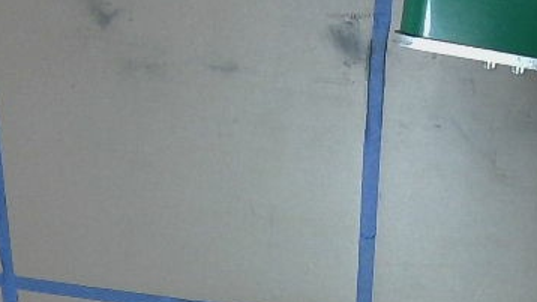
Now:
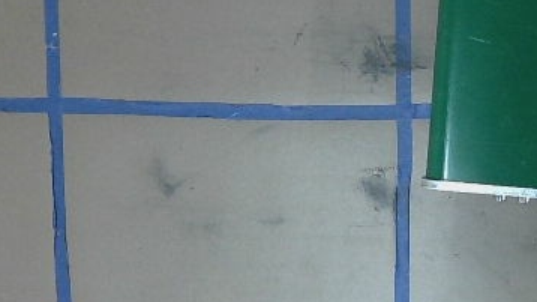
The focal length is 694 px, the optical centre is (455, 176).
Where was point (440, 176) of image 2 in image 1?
[418, 32]
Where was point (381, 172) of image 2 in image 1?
[354, 19]
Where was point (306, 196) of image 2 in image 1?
[265, 40]
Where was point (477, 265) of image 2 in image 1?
[460, 139]
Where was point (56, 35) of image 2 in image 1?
out of view
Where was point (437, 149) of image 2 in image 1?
out of view
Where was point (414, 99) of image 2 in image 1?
out of view
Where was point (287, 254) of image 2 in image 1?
[241, 108]
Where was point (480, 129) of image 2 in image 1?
out of view
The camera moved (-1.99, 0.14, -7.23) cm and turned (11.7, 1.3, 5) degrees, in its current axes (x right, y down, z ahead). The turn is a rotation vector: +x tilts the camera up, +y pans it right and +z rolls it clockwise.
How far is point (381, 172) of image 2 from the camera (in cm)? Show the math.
In image 1: (354, 19)
Lens distortion: small
With the camera's turn undone = (354, 19) rotated by (-11.7, -1.3, -5) degrees = (333, 173)
Disparity in x = 333 - 381 = -48 px
Pixels from centre = 333 - 455 = -122 px
Depth = (focal length * move right - pixels from centre * move ahead) / disparity = (694 * (-1.99) - (-122) * (-7.23)) / (-48) = (-1381.06 - 882.06) / (-48) = -2263.12 / (-48) = 47.1 cm
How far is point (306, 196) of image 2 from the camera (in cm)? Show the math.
In image 1: (265, 40)
Lens distortion: small
With the camera's turn undone = (265, 40) rotated by (-11.7, -1.3, -5) degrees = (246, 200)
Disparity in x = 246 - 306 = -60 px
Pixels from centre = 246 - 455 = -209 px
Depth = (focal length * move right - pixels from centre * move ahead) / disparity = (694 * (-1.99) - (-209) * (-7.23)) / (-60) = (-1381.06 - 1511.07) / (-60) = -2892.13 / (-60) = 48.2 cm
